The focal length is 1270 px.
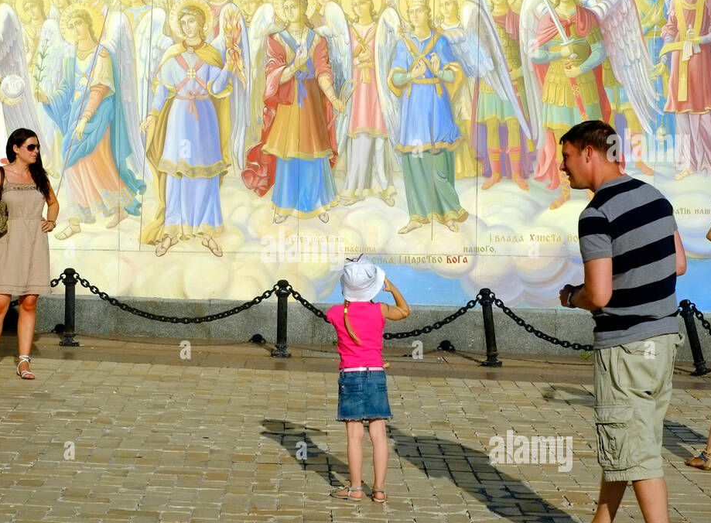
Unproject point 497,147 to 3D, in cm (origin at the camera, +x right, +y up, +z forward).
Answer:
(142, 114, 1274)

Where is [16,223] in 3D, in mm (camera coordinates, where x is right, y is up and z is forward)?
(-2440, 277, 9054)

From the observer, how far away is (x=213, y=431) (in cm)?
800

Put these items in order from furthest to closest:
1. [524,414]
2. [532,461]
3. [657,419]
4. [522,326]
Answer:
[522,326] > [524,414] > [532,461] > [657,419]

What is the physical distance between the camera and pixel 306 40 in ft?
42.2

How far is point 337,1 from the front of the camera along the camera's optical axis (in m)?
12.8

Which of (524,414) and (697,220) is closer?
(524,414)

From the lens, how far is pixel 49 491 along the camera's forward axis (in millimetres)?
6349

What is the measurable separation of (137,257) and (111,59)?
2.04 m

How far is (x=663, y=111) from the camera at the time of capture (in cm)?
1265

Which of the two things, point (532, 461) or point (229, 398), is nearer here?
point (532, 461)

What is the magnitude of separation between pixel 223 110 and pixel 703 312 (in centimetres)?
516

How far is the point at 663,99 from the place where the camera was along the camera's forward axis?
12655 millimetres

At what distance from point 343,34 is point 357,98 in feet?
2.20

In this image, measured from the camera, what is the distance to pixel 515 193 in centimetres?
1274

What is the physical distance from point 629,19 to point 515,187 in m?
1.99

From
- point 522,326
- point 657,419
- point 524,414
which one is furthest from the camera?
point 522,326

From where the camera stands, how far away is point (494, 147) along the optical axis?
12.7 meters

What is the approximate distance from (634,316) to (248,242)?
26.4 ft

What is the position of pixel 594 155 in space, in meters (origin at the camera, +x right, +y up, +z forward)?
(0.97, 0.43, 5.23)

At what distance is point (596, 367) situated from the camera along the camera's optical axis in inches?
208

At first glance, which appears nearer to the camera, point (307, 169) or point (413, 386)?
point (413, 386)

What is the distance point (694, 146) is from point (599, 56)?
4.22 feet
